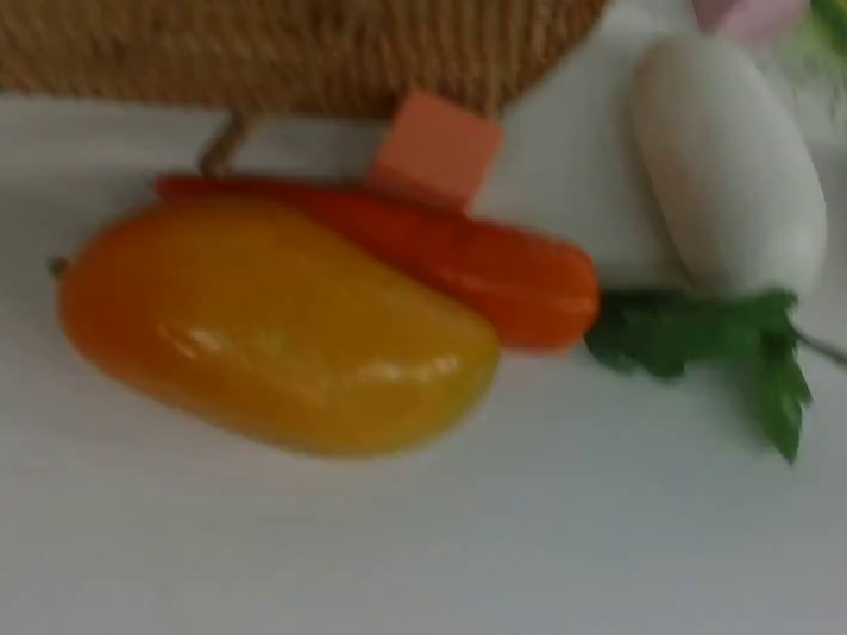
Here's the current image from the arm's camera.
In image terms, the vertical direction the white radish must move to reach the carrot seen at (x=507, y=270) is down.
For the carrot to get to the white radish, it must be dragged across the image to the right.
